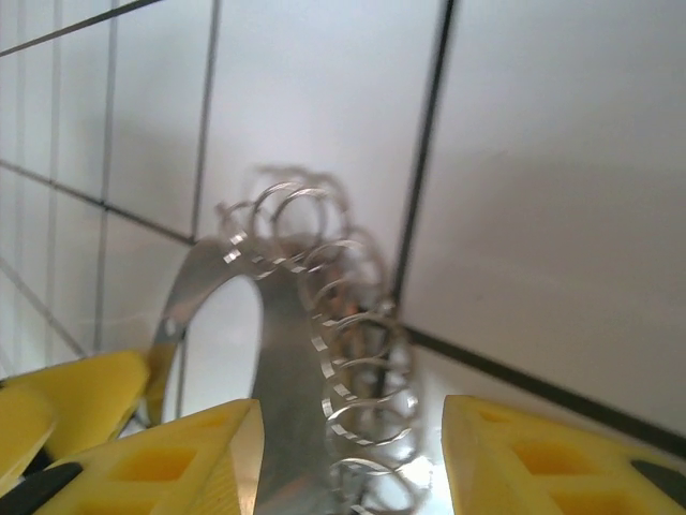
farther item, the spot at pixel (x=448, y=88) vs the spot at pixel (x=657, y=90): The spot at pixel (x=448, y=88)
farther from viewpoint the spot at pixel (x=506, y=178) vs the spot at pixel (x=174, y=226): The spot at pixel (x=174, y=226)
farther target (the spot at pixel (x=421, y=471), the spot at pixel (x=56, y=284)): The spot at pixel (x=56, y=284)
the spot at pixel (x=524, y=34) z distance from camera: 0.08 m
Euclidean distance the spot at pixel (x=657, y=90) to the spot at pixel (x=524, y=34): 0.03 m
